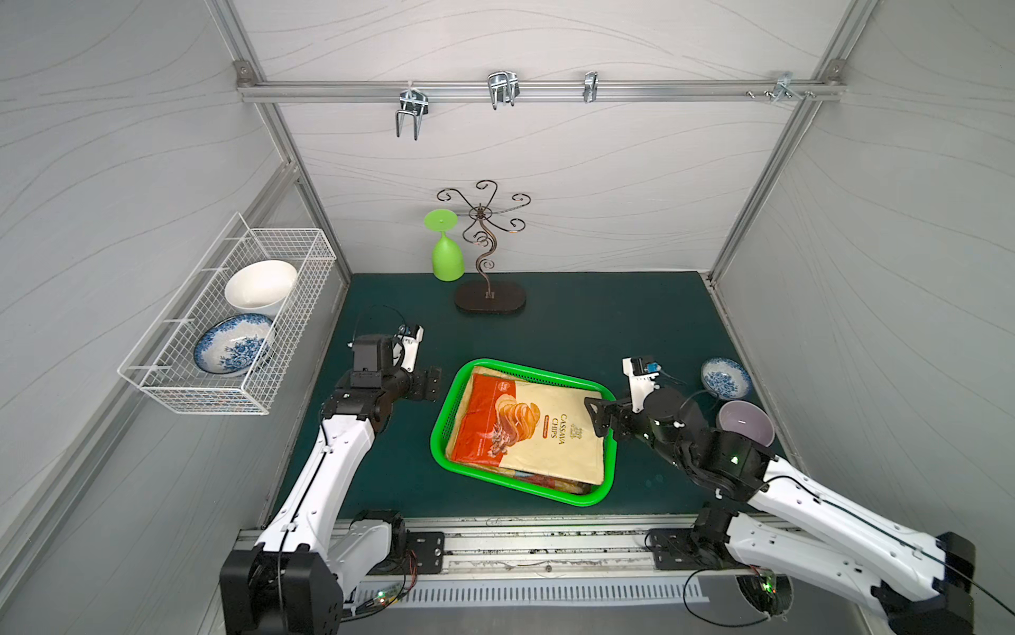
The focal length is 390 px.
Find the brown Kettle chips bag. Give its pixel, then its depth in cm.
(560, 484), 78.8 cm
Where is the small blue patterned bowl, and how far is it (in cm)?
(727, 379), 99.3 cm
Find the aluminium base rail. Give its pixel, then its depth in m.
(551, 560), 0.742 m
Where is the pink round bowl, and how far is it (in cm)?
(747, 419), 90.6 cm
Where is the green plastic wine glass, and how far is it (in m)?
(449, 269), 0.988 m
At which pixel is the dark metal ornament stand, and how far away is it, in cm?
(473, 297), 117.1 cm
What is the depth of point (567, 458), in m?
0.760
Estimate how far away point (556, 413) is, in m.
0.822
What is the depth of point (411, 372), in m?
0.732
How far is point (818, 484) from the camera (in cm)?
49.3
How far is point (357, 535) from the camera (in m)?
0.582
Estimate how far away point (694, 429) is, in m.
0.531
